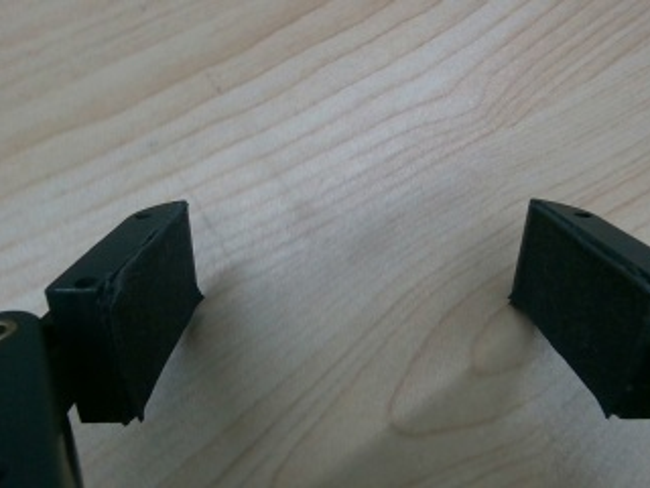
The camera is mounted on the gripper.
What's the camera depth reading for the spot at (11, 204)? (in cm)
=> It's roughly 11.9cm from the lens.
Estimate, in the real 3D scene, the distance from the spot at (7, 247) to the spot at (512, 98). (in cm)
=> 14.4cm
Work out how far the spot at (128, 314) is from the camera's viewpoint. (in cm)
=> The depth is 6.8cm.
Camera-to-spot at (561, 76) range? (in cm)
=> 13.0cm, roughly.
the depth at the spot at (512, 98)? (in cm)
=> Looks like 12.7cm.
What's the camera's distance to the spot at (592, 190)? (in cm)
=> 11.4cm from the camera.
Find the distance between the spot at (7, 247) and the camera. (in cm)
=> Looks like 11.4cm.
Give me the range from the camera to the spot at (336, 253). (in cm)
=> Roughly 10.9cm.
